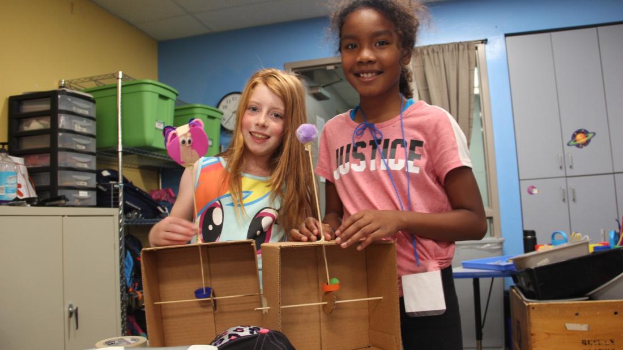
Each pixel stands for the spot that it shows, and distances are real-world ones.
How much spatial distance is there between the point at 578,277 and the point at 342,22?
3.54 ft

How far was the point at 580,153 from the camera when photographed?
12.0 feet

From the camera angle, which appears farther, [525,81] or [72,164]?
[525,81]

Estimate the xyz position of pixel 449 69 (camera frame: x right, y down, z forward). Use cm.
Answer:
(114, -87, 384)

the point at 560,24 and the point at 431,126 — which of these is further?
the point at 560,24

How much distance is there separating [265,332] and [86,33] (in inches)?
141

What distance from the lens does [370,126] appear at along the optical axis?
1.06 m

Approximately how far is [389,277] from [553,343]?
878 millimetres

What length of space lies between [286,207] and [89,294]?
1.79m

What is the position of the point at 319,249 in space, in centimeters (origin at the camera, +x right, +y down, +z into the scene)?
(2, 15, 95)

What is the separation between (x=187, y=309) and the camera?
0.96 metres

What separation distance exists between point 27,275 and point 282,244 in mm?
1825

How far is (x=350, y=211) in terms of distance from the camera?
1051 millimetres

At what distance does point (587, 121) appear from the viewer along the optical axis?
12.1 feet

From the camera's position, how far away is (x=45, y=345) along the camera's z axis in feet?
7.14

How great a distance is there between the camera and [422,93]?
3.88 meters

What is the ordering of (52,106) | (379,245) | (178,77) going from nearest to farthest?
1. (379,245)
2. (52,106)
3. (178,77)

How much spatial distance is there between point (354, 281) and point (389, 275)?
0.35 ft

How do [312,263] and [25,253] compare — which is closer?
[312,263]

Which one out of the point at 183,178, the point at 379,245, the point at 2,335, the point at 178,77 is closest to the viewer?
the point at 379,245

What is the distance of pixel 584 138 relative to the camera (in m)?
3.68

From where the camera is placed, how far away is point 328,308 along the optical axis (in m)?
0.92

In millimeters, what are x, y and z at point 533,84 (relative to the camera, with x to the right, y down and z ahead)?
(1798, -733, 3789)
